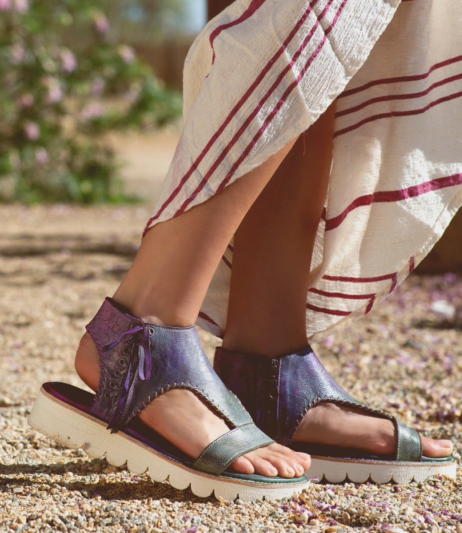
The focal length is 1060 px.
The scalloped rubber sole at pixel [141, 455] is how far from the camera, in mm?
974 mm
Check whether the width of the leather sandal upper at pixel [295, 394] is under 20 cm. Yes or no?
yes
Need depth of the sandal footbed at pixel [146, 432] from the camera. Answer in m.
0.980 m
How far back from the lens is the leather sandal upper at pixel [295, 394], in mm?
1057 mm
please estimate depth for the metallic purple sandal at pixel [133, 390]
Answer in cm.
97.6 cm
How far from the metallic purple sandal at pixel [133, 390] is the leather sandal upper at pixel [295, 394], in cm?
17.5 cm
